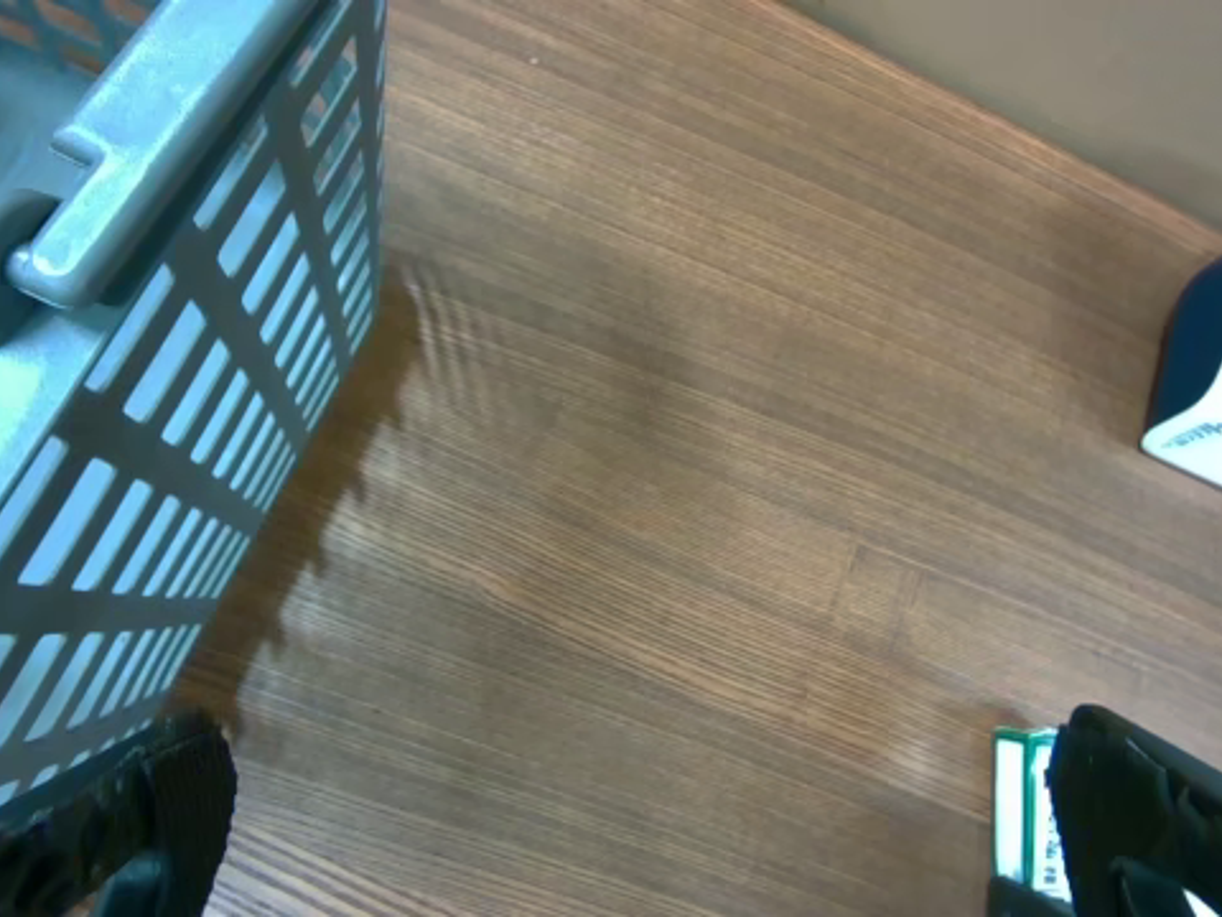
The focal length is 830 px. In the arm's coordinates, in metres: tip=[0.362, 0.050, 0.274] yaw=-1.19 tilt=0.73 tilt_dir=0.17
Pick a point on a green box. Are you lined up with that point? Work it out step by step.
Green box: pixel (1019, 813)
Going straight down, the gripper lands at: (524, 693)
Gap right in the image ~ 0.241 m
Gap up in the image ~ -0.057 m
Image right, in the arm's axes = (cos(yaw), sin(yaw)) = (cos(-1.19), sin(-1.19)) = (0.372, -0.928)
Image up, in the arm's axes = (-sin(yaw), cos(yaw)) = (0.928, 0.372)
Move = gap right * image right + gap up * image up = 0.241 * (0.372, -0.928) + (-0.057) * (0.928, 0.372) = (0.037, -0.245) m
New position = tip + move = (0.362, 0.050) + (0.037, -0.245) = (0.399, -0.195) m
Length of the move = sqrt(0.037**2 + (-0.245)**2) = 0.248 m
Lined up (within 0.02 m)? 0.248 >= 0.02, so no
